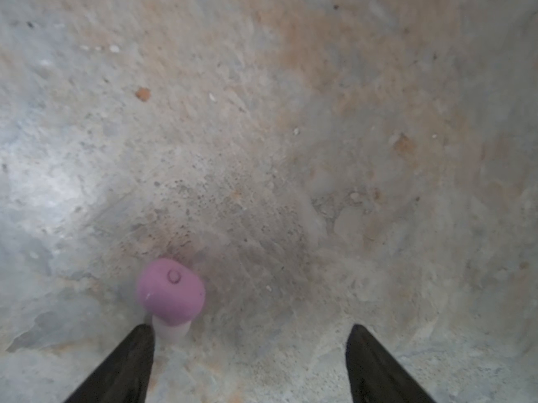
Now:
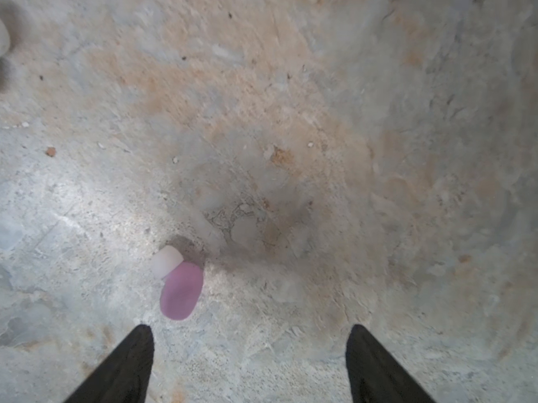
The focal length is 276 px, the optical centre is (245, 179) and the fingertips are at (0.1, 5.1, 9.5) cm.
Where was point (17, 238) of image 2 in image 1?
[70, 205]
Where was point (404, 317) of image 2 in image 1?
[463, 318]
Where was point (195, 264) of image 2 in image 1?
[288, 256]
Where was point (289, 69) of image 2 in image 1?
[437, 49]
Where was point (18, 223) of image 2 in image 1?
[76, 185]
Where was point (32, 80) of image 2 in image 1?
out of view
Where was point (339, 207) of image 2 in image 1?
[441, 206]
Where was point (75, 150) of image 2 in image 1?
[177, 98]
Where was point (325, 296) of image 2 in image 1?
[404, 296]
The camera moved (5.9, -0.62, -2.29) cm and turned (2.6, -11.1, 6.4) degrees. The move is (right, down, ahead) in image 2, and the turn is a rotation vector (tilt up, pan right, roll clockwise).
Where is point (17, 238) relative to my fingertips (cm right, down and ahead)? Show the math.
Match in image 1: (70, 205)
Lens distortion: small
With the camera's turn undone = (70, 205) rotated by (-2.6, 11.1, -6.4) degrees = (141, 230)
Parallax in x = 141 − 17 = 124 px
Pixels from centre = 141 − 245 = -104 px
Depth = (focal length × move right − pixels from centre × move ahead) ÷ parallax = (276 × 5.9 − (-104) × (-2.29)) ÷ 124 = (1628.4 − 238.16) ÷ 124 = 1390.24 ÷ 124 = 11.2 cm
Right of the camera ≈ -9.3 cm
Down from the camera ≈ 2.2 cm
From the fingertips = (right, down, depth) − fingertips = (-9.3, 2.2, 11.2) − (0.1, 5.1, 9.5) = (-9.4, -2.9, 1.7) cm
Between the fingers? no
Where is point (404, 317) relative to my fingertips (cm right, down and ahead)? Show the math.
Match in image 1: (463, 318)
Lens distortion: small
With the camera's turn undone = (463, 318) rotated by (-2.6, 11.1, -6.4) degrees = (595, 331)
Parallax in x = 595 − 404 = 191 px
Pixels from centre = 595 − 245 = 350 px
Depth = (focal length × move right − pixels from centre × move ahead) ÷ parallax = (276 × 5.9 − 350 × (-2.29)) ÷ 191 = (1628.4 − (-801.5)) ÷ 191 = 2429.9 ÷ 191 = 12.7 cm
Right of the camera ≈ 7.3 cm
Down from the camera ≈ 5.9 cm
From the fingertips = (right, down, depth) − fingertips = (7.3, 5.9, 12.7) − (0.1, 5.1, 9.5) = (7.2, 0.8, 3.2) cm
Between the fingers? no
